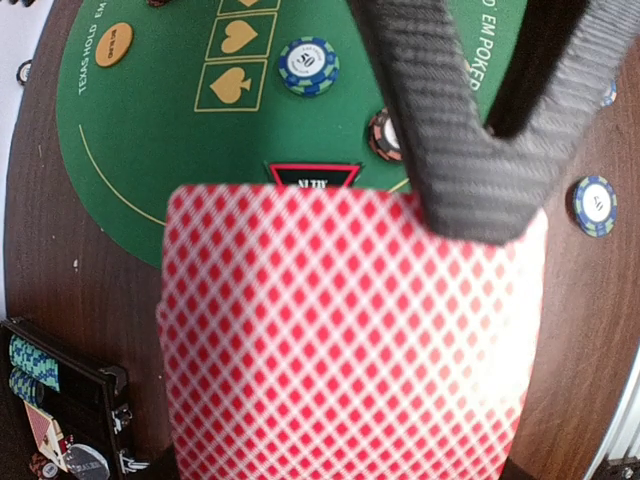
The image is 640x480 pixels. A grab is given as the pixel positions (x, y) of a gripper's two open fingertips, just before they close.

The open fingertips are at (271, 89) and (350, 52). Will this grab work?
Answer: Yes

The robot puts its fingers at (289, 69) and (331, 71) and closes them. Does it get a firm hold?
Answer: No

